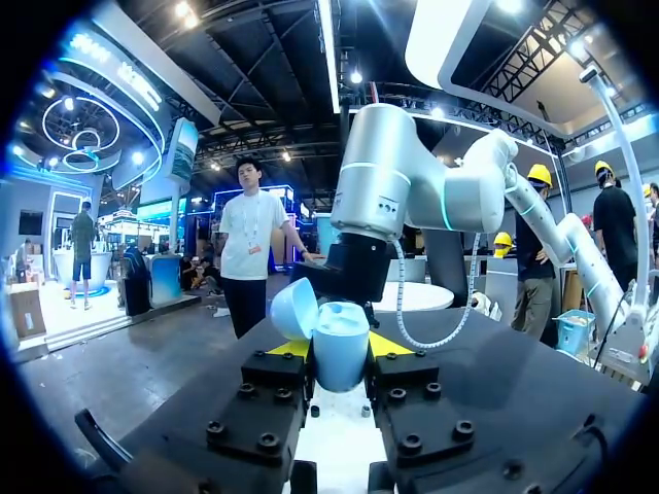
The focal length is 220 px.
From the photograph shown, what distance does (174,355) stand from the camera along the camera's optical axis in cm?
126.4

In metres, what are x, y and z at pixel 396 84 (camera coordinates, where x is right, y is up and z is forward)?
(0.897, 2.604, 2.555)

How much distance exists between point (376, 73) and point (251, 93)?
7.935 ft

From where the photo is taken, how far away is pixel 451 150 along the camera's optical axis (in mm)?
4131

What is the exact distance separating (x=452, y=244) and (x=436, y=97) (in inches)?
128.56

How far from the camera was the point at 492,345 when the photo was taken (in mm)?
345

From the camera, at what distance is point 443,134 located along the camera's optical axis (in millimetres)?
4082

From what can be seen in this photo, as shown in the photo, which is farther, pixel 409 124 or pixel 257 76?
pixel 257 76

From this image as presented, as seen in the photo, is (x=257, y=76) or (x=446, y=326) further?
(x=257, y=76)

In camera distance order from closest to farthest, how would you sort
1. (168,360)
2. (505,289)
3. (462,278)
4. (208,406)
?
(208,406) < (462,278) < (168,360) < (505,289)

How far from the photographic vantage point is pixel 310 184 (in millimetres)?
5707

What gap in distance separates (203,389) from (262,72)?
164.94 inches

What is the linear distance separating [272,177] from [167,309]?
4.500 m

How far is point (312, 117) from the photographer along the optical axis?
4085 millimetres

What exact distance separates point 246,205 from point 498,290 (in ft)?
7.701

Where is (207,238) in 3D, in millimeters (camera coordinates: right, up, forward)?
(-3597, 371, 5134)

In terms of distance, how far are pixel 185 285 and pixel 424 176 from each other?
170.75 inches

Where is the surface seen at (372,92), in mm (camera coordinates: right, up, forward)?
(490, 2388, 2573)

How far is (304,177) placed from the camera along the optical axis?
18.658 ft

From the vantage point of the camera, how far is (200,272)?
3632mm

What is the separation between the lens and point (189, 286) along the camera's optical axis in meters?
3.404

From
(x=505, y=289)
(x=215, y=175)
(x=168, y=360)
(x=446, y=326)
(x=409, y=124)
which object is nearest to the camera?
(x=409, y=124)

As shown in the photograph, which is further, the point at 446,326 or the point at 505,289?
the point at 505,289
